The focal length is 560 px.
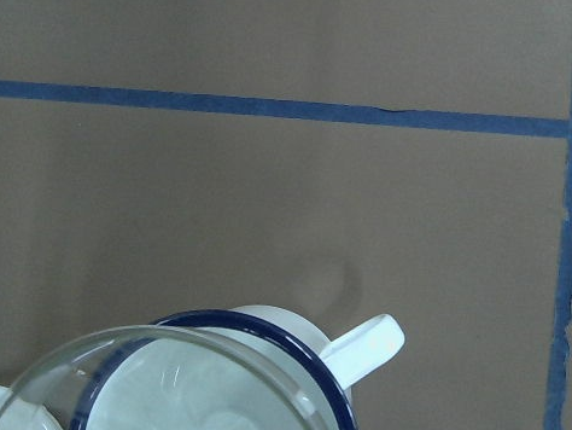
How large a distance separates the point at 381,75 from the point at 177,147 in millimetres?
119

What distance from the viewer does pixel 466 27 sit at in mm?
298

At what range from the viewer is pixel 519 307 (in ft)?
0.933

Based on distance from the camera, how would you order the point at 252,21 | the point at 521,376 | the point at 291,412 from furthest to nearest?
the point at 252,21
the point at 521,376
the point at 291,412

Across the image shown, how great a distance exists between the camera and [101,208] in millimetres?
320

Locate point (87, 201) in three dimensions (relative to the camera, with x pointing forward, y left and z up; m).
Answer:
(0.321, 0.112, 0.008)

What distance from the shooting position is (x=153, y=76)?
321 mm

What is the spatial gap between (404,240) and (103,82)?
0.630 feet

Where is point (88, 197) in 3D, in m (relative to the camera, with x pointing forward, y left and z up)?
(0.321, 0.112, 0.010)

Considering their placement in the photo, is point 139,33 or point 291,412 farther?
point 139,33

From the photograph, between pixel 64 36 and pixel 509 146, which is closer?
pixel 509 146

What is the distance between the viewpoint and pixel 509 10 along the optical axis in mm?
295

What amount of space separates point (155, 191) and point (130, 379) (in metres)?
0.126

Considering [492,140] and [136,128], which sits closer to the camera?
[492,140]

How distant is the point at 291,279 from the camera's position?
302 mm

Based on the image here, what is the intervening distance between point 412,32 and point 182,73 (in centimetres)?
12.8

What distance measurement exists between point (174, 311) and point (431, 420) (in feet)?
0.490

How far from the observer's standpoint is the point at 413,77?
0.985 feet

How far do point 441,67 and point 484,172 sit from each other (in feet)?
0.199

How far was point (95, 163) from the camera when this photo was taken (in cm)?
32.2

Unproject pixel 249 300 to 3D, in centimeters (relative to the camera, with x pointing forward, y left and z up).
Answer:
(30.5, 2.0, -4.6)

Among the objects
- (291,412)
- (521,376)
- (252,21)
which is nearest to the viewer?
(291,412)

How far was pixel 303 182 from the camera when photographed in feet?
1.000
